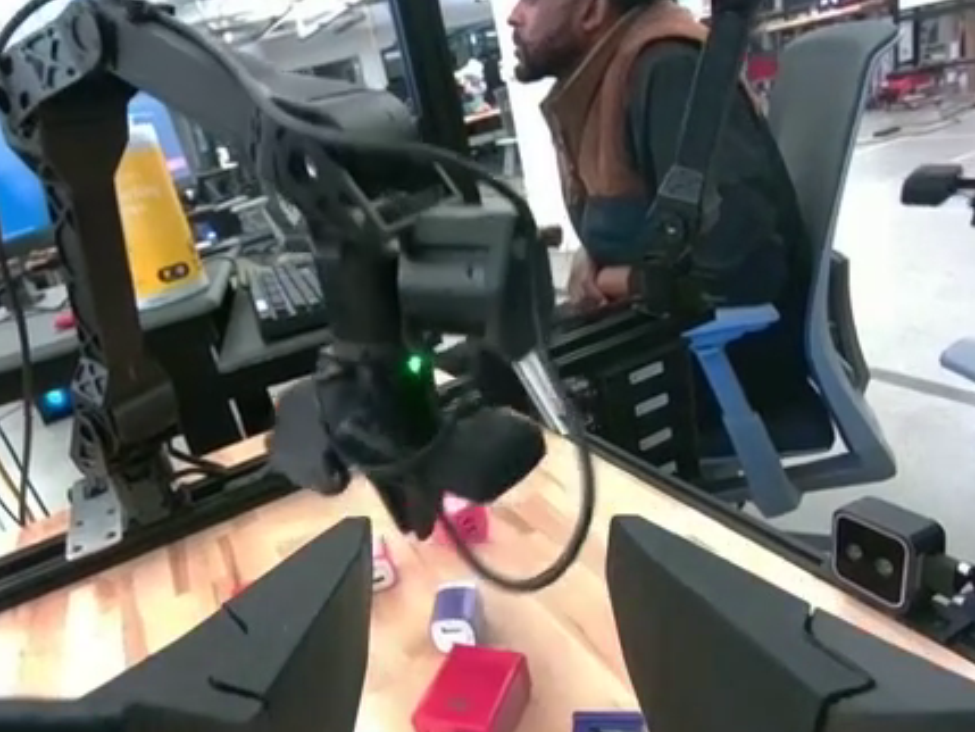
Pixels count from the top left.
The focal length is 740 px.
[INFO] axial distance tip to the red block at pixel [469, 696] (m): 0.212
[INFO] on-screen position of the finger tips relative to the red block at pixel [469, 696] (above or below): above
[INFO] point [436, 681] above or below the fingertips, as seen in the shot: below
